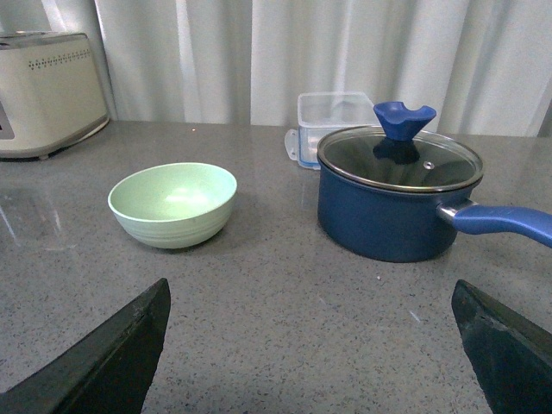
Looking at this photo, what's the depth of the spot at (425, 77), in mm? Return JSON.
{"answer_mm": 647}
Would the spot at (263, 179) be more than 200 millimeters from the camera in this shot? Return JSON.
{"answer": true}
At what distance from the camera does the spot at (151, 161) appear, in mm? Return JSON.
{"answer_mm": 575}
